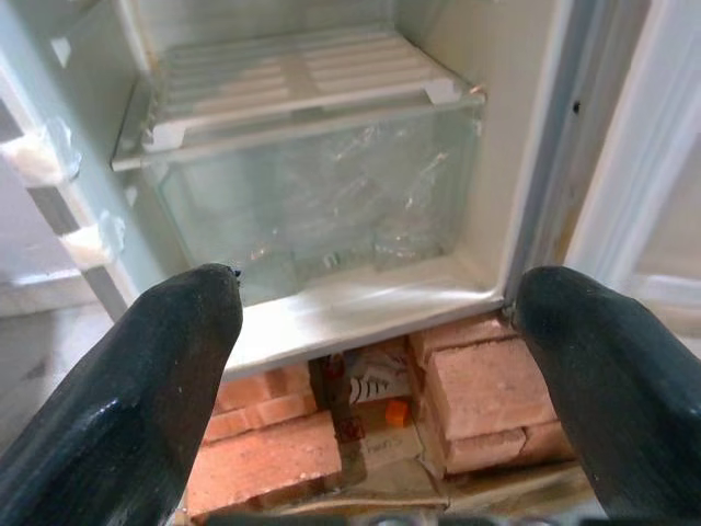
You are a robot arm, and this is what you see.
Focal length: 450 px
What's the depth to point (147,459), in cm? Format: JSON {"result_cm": 6.3}
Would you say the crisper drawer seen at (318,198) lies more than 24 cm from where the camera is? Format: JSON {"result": true}
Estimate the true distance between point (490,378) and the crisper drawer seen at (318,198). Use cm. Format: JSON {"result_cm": 29.5}
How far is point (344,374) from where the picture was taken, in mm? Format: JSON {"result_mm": 772}
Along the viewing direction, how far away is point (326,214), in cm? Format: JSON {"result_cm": 51.9}
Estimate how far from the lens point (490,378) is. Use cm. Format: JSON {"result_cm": 53.8}
